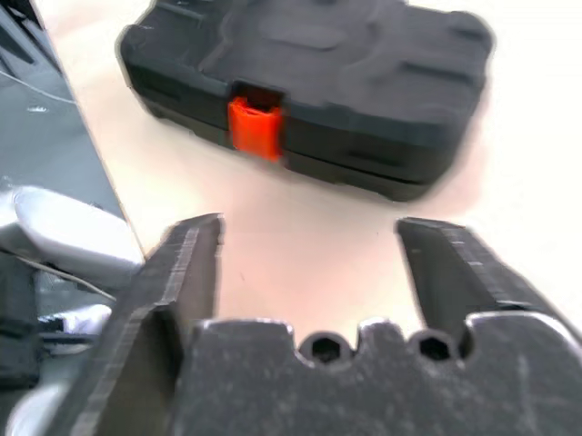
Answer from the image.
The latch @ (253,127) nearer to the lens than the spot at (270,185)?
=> yep
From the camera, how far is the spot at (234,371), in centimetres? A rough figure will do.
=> Estimated at 5 cm.
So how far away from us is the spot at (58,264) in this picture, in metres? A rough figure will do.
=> Close to 0.43 m.
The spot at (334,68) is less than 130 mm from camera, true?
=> nope
